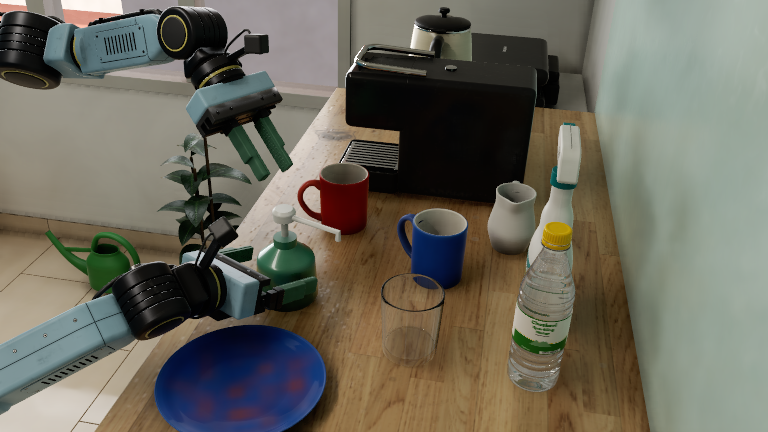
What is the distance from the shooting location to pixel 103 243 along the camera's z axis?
2.790 m

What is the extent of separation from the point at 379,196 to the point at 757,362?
82.0 cm

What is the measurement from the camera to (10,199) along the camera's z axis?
2782 millimetres

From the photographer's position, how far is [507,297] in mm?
1046

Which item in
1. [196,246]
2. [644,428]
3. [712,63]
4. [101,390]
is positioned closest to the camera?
[712,63]

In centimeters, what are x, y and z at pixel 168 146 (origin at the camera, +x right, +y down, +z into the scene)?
(-75.4, -24.3, 253.1)

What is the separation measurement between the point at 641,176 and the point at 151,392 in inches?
28.70

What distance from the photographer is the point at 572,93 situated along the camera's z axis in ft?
6.423

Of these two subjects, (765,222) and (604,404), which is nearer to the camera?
(765,222)

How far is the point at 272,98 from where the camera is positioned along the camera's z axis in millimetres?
961

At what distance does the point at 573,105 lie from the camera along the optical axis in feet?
6.170

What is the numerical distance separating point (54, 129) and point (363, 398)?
213.9cm

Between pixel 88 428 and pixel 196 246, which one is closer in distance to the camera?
pixel 88 428

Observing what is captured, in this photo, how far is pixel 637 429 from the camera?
83.4 cm

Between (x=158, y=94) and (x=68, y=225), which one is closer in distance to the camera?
(x=158, y=94)

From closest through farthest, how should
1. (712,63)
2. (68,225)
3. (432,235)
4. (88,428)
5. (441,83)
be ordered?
1. (712,63)
2. (432,235)
3. (441,83)
4. (88,428)
5. (68,225)

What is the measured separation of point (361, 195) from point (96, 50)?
0.440 m

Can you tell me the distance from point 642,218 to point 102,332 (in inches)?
28.09

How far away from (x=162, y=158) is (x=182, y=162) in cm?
46.0

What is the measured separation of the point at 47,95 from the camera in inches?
99.21

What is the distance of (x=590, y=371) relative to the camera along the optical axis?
0.916m

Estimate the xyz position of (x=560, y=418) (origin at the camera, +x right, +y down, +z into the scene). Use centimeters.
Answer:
(20.6, 23.7, 84.4)

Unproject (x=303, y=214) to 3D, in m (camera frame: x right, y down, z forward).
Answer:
(-0.137, -0.003, 1.232)
